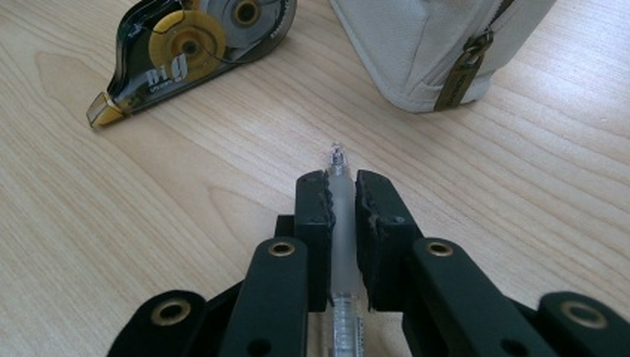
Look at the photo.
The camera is 10.8 centimeters above the table.
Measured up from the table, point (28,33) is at 0.0 centimeters.
